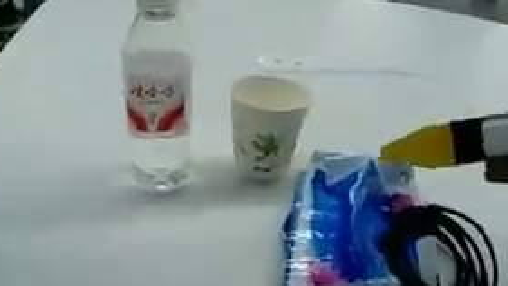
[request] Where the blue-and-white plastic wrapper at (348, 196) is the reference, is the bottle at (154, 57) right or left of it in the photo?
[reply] Left.
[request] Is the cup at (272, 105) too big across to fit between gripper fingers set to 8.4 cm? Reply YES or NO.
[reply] NO.
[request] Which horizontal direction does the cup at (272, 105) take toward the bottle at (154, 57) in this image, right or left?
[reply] Left.
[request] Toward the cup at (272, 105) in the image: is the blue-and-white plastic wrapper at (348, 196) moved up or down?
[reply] Up.
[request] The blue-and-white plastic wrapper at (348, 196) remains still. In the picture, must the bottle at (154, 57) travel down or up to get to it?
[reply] Down.
